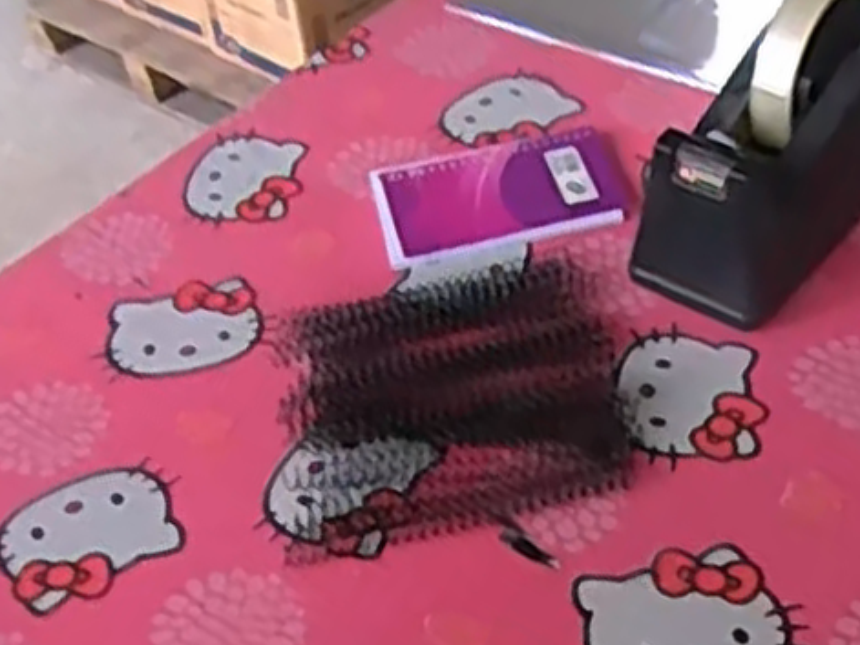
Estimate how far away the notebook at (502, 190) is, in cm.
69.7
